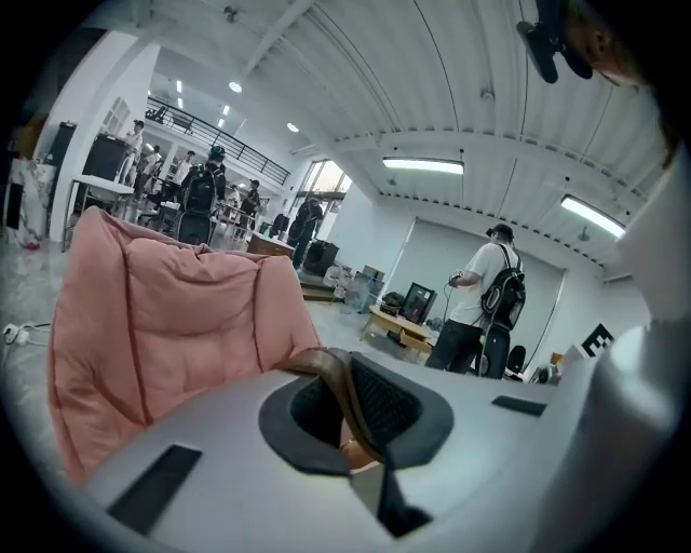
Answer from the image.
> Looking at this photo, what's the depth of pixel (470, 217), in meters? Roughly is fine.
Maybe 2.73 meters.
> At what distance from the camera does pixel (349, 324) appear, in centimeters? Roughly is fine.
Roughly 252 centimeters.
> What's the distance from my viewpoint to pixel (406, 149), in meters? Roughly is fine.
Approximately 2.02 meters.
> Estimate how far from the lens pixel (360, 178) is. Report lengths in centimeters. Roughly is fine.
Looks like 327 centimeters.
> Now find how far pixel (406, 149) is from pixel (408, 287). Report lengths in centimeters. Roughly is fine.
That's roughly 262 centimeters.
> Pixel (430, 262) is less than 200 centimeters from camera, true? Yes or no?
no
